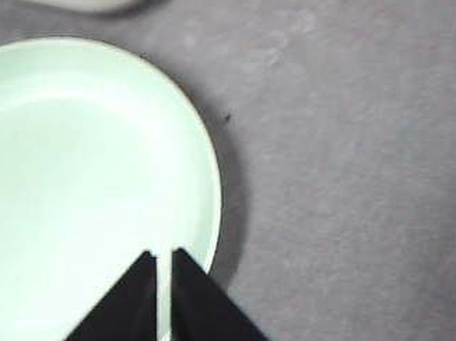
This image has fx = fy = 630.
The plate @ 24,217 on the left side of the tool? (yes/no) Yes.
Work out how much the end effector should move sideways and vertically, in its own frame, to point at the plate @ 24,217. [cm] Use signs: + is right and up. [-7.4, -10.2]
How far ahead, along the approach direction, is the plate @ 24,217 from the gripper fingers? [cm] 19.5
